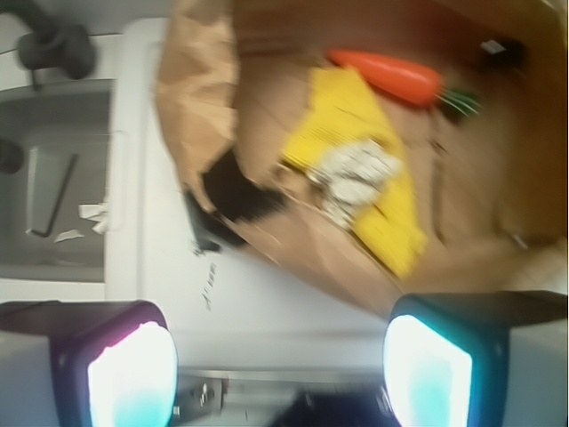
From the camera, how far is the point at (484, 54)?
234 millimetres
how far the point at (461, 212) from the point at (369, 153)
111 millimetres
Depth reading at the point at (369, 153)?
205 millimetres
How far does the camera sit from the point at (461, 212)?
246 millimetres
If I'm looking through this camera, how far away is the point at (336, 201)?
210 millimetres
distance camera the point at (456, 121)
253 millimetres
